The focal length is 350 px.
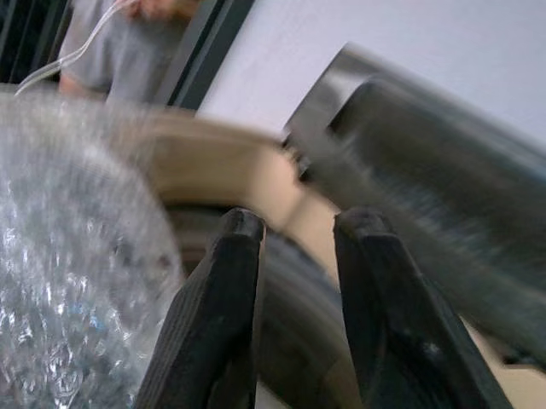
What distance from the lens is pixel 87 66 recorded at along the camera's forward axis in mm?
1013

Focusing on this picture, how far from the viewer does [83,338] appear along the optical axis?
0.110 m

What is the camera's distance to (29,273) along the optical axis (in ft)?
0.393

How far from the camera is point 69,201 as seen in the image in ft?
0.473

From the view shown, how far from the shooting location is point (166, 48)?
1032mm

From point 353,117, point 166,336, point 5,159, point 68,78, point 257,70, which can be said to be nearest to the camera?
point 166,336

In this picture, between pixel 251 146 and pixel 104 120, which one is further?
pixel 251 146

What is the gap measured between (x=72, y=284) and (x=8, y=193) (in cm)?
5.3

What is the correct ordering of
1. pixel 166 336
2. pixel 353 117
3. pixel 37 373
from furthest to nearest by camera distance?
1. pixel 353 117
2. pixel 37 373
3. pixel 166 336

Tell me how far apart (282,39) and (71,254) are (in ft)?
2.189

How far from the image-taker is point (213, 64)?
76.1 cm

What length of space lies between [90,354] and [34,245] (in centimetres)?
4.8

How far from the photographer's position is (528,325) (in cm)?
30.7

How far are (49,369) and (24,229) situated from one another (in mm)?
55

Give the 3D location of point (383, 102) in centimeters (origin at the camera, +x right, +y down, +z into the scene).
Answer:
(13.0, -11.4, 40.2)

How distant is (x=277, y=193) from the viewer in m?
0.461

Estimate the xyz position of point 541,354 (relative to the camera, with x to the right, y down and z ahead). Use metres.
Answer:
(0.236, 0.136, 0.301)

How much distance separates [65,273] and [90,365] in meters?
0.034

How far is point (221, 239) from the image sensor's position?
3.04 inches

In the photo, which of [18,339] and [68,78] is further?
[68,78]

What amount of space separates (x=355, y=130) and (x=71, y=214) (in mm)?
346

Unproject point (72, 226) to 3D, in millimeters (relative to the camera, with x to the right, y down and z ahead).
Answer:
(-79, 10, 135)

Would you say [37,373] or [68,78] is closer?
[37,373]
